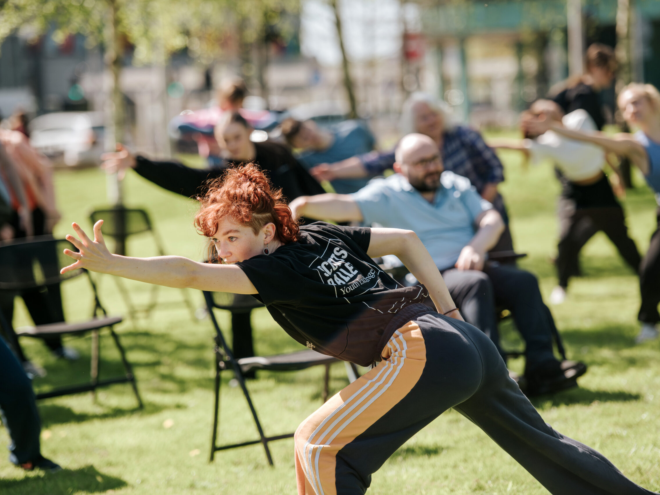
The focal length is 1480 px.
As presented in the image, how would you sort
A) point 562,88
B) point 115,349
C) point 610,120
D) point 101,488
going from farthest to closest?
point 610,120
point 562,88
point 115,349
point 101,488

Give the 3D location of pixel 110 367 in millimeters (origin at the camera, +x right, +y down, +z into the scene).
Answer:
(-1859, 1018, 12496)

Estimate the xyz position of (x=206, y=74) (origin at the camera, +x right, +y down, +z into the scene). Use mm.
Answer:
(-5077, -7107, 60595)

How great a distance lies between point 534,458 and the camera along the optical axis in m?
5.16

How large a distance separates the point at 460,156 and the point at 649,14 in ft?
150

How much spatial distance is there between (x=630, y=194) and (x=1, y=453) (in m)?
21.5

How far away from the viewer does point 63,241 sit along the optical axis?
1165 centimetres

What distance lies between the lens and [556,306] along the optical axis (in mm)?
14651

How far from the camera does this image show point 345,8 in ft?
134

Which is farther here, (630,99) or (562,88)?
(562,88)

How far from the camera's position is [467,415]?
520cm

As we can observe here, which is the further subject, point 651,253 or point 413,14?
point 413,14

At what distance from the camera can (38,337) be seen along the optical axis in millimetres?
9871

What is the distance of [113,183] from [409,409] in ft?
75.6

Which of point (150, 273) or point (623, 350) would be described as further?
point (623, 350)

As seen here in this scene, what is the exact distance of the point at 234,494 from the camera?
7.16m

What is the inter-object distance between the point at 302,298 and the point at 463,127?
818 centimetres

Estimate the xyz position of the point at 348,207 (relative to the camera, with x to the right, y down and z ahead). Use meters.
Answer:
(0.12, -0.25, 9.24)

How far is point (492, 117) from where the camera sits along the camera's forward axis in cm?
7345

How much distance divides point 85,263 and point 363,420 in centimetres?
103

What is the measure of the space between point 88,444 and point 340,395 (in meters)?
4.42

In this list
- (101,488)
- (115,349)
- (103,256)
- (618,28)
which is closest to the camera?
(103,256)

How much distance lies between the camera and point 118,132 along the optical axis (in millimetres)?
24975
